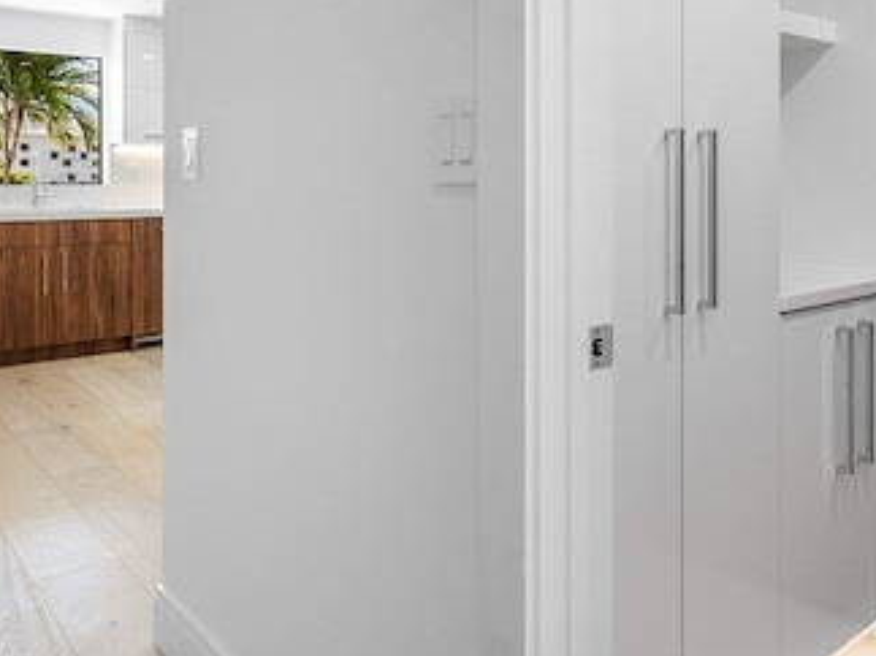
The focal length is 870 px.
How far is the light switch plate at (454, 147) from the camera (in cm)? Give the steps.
Edge pixels: (453, 98), (454, 187)
Real span ~ 12.0 cm
Span in the image = sqrt((454 - 453)**2 + (187 - 98)**2) = 89 px
Depth = focal length * real span / span in the image = 870 * 12.0 / 89 = 117.3 cm
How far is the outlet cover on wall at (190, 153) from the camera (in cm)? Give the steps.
Edge pixels: (190, 126), (190, 181)
Real span ~ 12.3 cm
Span in the image = 181 - 126 = 55 px
Depth = focal length * real span / span in the image = 870 * 12.3 / 55 = 194.6 cm
